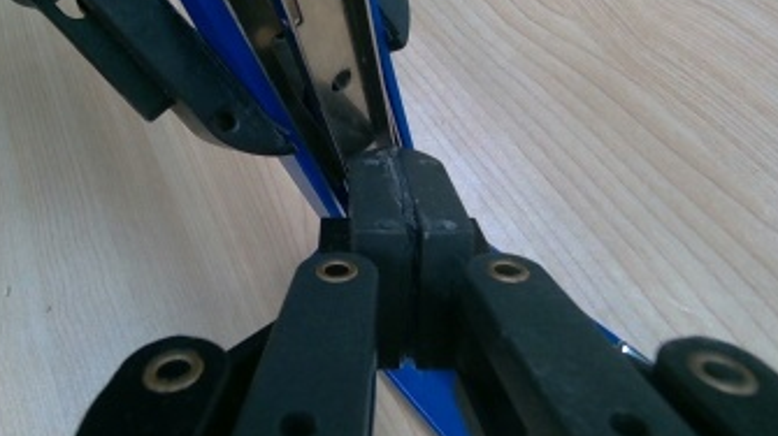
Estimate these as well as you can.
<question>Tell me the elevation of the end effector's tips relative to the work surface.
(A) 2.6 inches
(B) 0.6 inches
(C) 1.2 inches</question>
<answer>A</answer>
